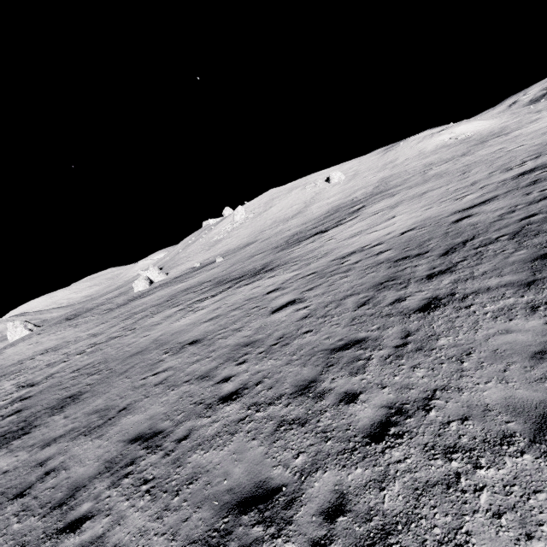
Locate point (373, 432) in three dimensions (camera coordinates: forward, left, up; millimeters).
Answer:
(4547, -1670, -2636)

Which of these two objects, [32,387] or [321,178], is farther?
[321,178]

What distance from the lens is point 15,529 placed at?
5895 millimetres

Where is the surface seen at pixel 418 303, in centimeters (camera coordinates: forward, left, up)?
(777, -412, -86)

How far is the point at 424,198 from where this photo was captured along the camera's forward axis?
71.7ft

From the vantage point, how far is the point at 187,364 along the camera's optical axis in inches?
417

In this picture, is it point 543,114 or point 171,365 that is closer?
point 171,365

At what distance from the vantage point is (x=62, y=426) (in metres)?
9.93

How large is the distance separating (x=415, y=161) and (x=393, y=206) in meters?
29.9

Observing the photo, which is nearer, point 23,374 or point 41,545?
point 41,545

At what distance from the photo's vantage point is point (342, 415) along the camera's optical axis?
5141mm

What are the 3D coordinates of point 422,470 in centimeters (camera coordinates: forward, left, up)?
(370, -202, -266)

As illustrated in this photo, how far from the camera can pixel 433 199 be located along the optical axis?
796 inches

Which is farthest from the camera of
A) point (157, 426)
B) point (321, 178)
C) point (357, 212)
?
point (321, 178)

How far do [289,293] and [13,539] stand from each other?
36.2 ft

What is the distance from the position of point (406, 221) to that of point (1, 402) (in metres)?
27.6

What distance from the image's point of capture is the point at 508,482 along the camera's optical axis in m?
3.20

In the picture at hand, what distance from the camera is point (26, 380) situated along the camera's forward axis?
19.7 metres

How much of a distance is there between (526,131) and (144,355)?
48355 mm

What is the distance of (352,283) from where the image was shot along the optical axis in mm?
11453

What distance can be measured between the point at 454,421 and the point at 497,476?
0.87m

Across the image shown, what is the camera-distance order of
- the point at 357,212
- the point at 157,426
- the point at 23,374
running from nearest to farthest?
the point at 157,426, the point at 23,374, the point at 357,212

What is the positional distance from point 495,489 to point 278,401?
158 inches
